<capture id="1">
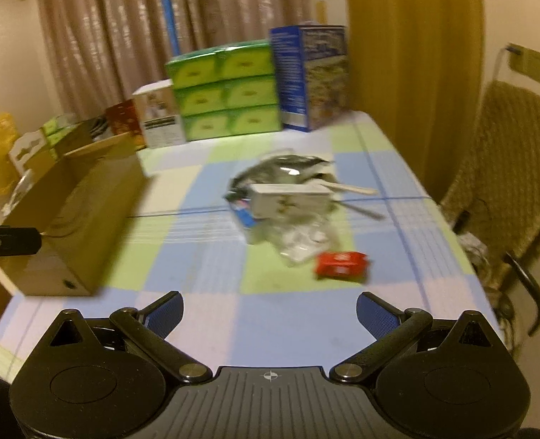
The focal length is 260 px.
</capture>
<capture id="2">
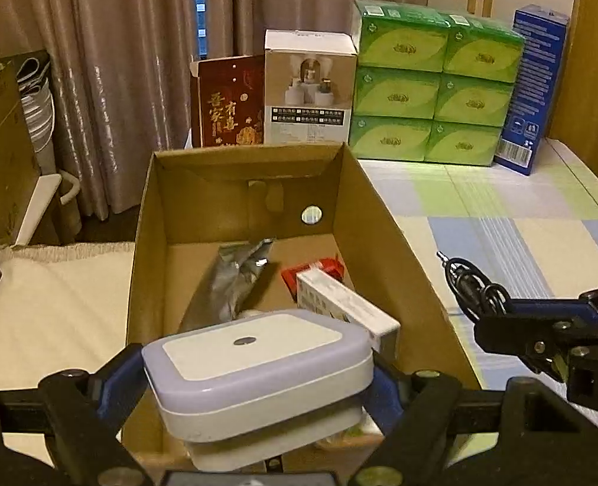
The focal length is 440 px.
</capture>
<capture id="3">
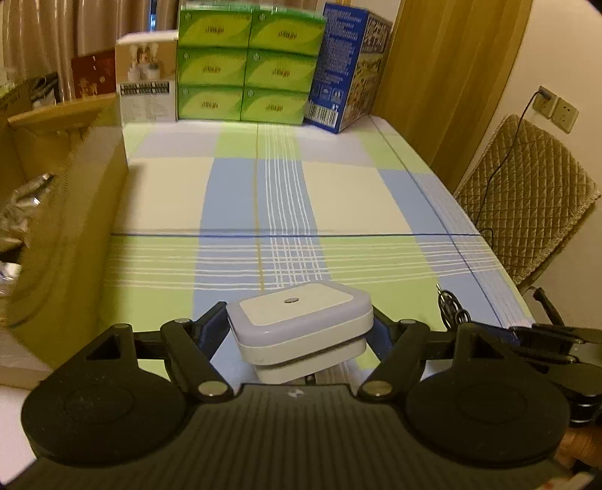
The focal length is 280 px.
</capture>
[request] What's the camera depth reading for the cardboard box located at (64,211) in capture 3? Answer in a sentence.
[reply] The depth is 16.1cm.
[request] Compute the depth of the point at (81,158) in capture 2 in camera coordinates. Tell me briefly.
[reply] 154.9cm.
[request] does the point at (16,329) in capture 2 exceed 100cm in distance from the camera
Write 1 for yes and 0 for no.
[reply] 0
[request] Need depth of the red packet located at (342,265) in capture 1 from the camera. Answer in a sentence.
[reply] It's 30.1cm away.
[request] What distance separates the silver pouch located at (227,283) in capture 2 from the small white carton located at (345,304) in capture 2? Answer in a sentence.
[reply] The distance is about 10.8cm.
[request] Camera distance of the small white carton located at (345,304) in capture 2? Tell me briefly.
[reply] Roughly 38.6cm.
